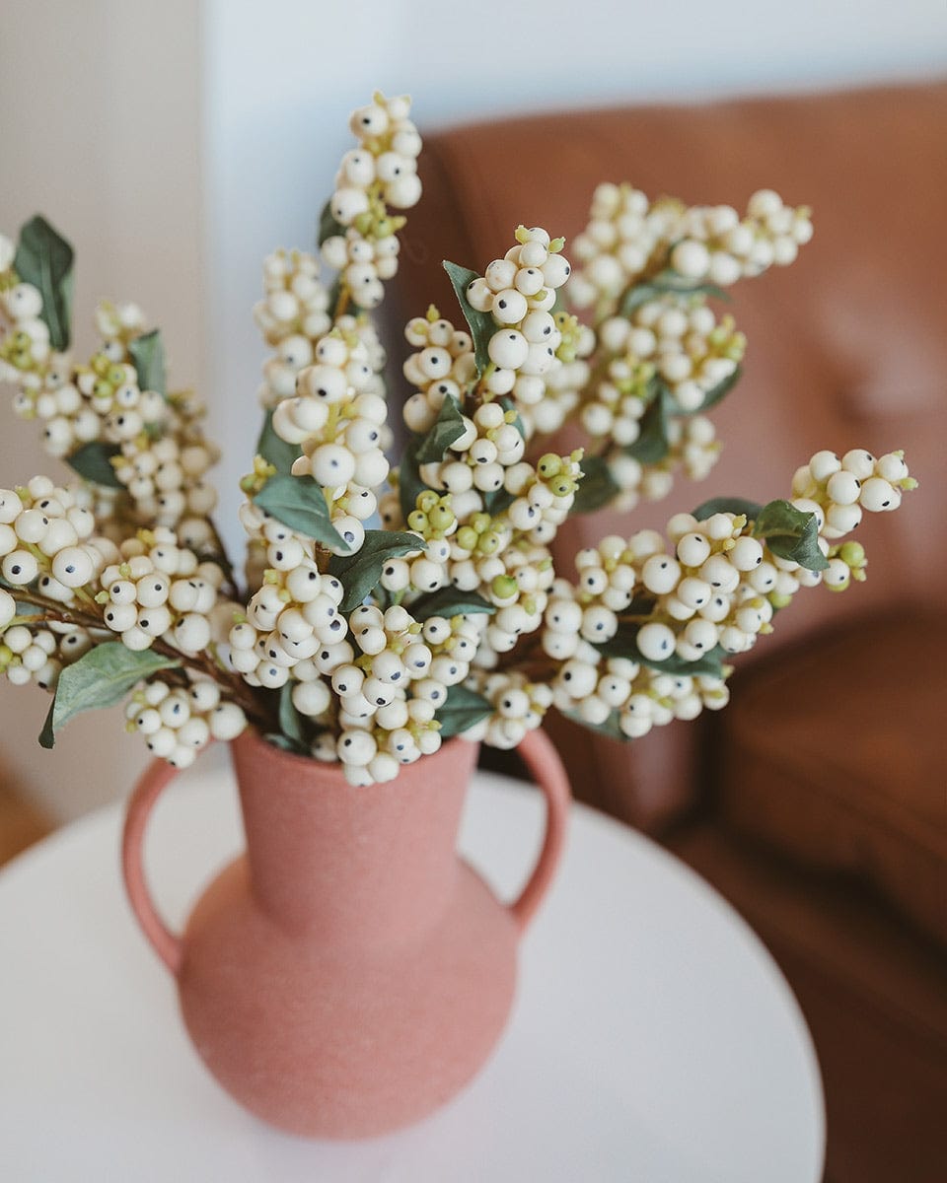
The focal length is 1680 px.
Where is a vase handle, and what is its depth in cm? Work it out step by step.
Position in the image: (136, 869)
Edge pixels: (146, 769), (174, 975)
Size in the image = sqrt((174 - 146)^2 + (975 - 769)^2) = 208 px
Real size ≈ 8.9 cm
Depth = focal length * real size / size in the image = 1680 * 8.9 / 208 = 71.9 cm
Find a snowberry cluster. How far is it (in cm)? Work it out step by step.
Position in the image: (681, 242)
Edge pixels: (576, 250), (811, 227)
Size in the image = sqrt((811 - 576)^2 + (250 - 227)^2) = 236 px
Real size ≈ 10.1 cm
Depth = focal length * real size / size in the image = 1680 * 10.1 / 236 = 71.9 cm
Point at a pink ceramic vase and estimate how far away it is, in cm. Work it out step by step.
Position in the image: (347, 937)
Edge pixels: (254, 1111), (450, 741)
Size in the image = sqrt((450 - 254)^2 + (1111 - 741)^2) = 419 px
Real size ≈ 17.5 cm
Depth = focal length * real size / size in the image = 1680 * 17.5 / 419 = 70.2 cm
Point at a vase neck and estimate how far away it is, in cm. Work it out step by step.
Position in the image: (351, 841)
Edge pixels: (245, 827), (456, 858)
Size in the image = sqrt((456 - 245)^2 + (858 - 827)^2) = 213 px
Real size ≈ 8.6 cm
Depth = focal length * real size / size in the image = 1680 * 8.6 / 213 = 67.8 cm
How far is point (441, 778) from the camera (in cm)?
67.6
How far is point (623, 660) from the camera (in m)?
0.635
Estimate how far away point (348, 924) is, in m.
0.699
